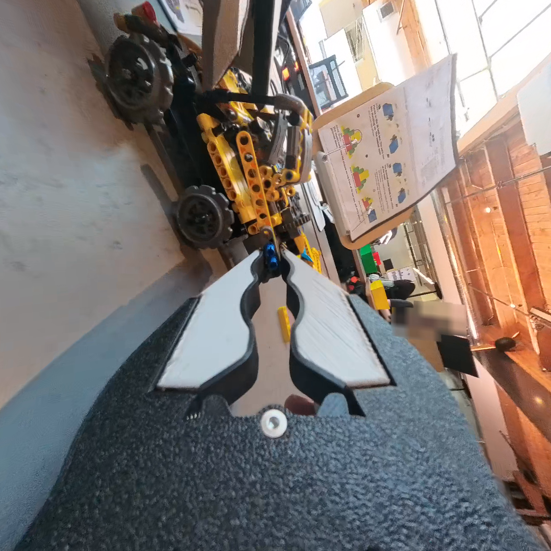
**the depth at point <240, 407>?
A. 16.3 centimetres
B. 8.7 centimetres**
A

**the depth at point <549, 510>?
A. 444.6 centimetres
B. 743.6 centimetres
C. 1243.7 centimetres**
A

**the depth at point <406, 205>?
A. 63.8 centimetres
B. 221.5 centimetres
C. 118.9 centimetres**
A

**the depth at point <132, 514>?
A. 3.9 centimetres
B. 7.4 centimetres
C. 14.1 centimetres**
A

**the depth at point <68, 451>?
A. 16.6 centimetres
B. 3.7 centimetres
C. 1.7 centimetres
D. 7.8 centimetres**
D

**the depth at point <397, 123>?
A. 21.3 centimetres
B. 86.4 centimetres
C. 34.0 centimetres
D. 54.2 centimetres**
D

